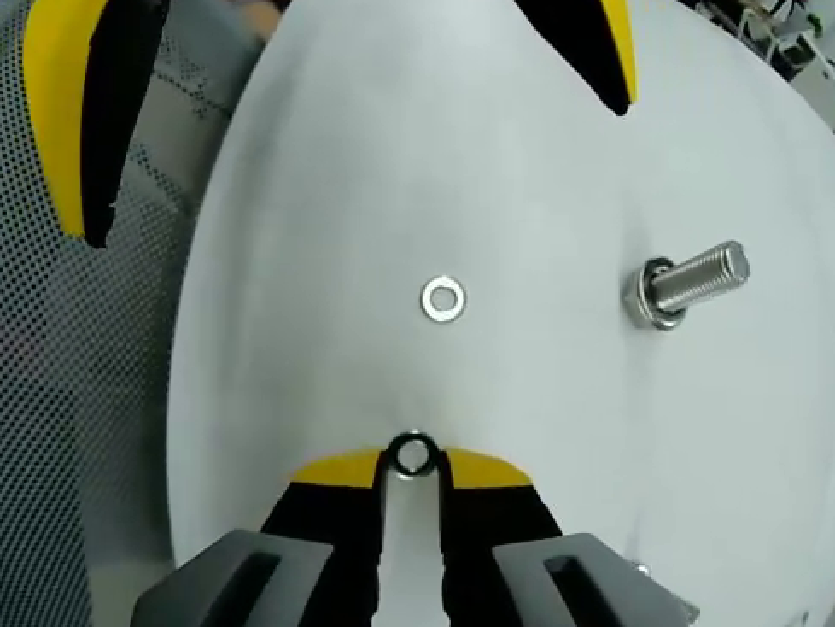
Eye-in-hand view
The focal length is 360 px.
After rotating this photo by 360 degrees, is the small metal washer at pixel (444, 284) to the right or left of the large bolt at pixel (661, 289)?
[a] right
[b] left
b
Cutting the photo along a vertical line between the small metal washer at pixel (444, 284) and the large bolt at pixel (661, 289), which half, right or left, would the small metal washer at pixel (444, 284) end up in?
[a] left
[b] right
a
